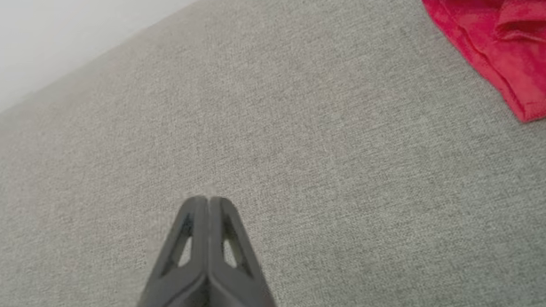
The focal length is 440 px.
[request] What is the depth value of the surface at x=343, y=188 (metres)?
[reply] approx. 0.212 m
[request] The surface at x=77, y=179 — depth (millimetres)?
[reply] approx. 298 mm
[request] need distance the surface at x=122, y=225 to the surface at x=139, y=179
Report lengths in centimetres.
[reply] approx. 3.2 cm
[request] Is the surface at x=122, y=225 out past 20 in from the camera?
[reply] no
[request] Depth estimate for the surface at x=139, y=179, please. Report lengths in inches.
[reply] approx. 10.6 in
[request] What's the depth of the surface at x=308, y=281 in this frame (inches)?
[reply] approx. 7.7 in
